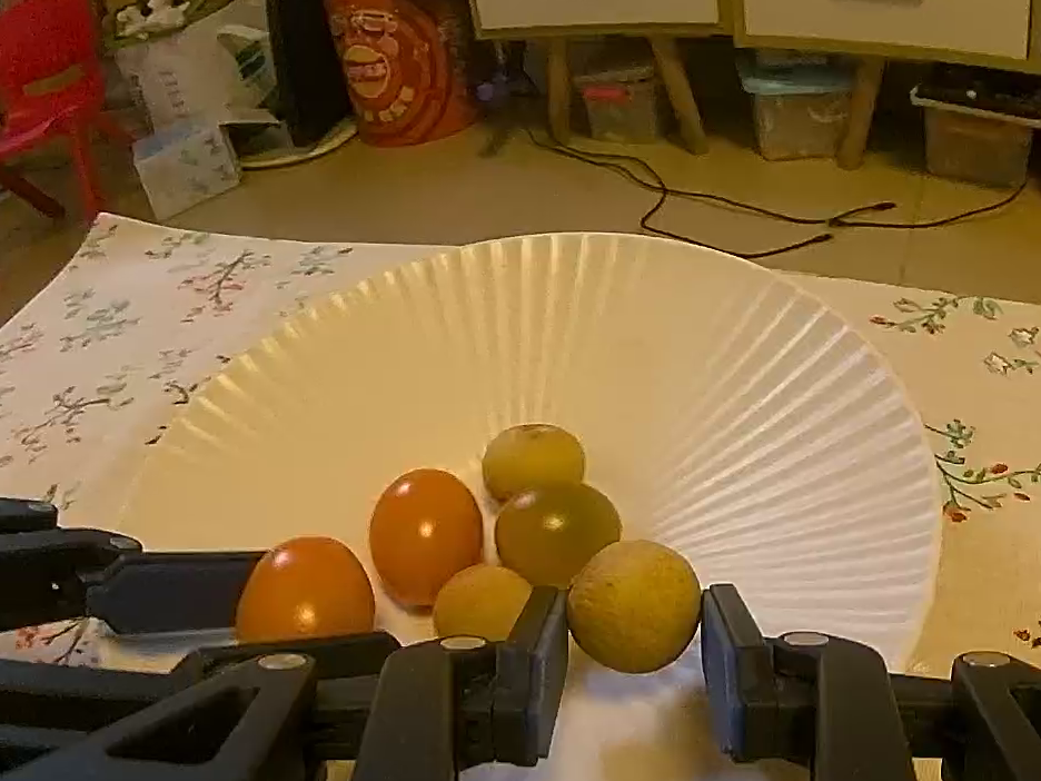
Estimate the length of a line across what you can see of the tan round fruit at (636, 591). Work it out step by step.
True span ≈ 2.4 cm
Opposite edges: (617, 671), (649, 541)
Span in the image = sqrt((649 - 617)^2 + (671 - 541)^2) = 134 px
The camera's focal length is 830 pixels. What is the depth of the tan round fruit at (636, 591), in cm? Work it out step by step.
Depth = focal length * true span / span in the image = 830 * 2.4 / 134 = 14.9 cm
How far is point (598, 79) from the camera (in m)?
1.149
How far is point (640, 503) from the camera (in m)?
0.227
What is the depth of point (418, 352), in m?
0.258
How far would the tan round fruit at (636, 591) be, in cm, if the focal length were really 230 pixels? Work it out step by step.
Depth = focal length * true span / span in the image = 230 * 2.4 / 134 = 4.1 cm
